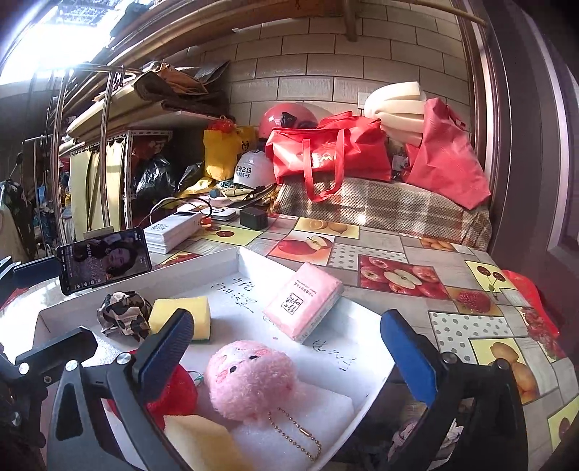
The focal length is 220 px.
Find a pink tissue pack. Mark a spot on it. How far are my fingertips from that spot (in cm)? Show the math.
Where the fingertips would meet: pixel (288, 307), depth ≈ 12.9 cm
Pink tissue pack: pixel (310, 293), depth ≈ 21.1 cm
Forward = object depth - fingertip depth = 21.1 - 12.9 = 8.2 cm
Right of the fingertips ≈ 2.2 cm
Down from the fingertips ≈ 0.9 cm
Distance = √(forward² + right² + down²) = √(8.2² + 2.2² + 0.9²) = 8.5 cm
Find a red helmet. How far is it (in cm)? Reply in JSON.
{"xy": [284, 115], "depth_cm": 74.4}
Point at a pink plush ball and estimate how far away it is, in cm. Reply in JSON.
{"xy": [250, 376], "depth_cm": 11.7}
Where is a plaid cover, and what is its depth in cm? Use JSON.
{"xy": [405, 208], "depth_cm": 61.0}
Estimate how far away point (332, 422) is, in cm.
10.5
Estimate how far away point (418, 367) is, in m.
0.065
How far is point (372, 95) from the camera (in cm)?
61.8
